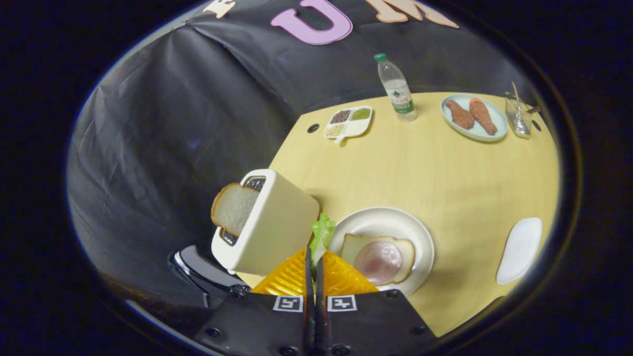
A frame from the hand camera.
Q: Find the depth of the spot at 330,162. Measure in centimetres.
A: around 47.3 centimetres
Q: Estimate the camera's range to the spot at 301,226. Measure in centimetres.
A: around 33.1 centimetres
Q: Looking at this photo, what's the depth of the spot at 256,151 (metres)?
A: around 0.794 metres
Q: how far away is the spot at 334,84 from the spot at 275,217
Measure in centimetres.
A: around 69.5 centimetres
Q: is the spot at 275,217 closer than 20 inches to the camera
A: yes
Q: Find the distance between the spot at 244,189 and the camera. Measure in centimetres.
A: around 27.4 centimetres
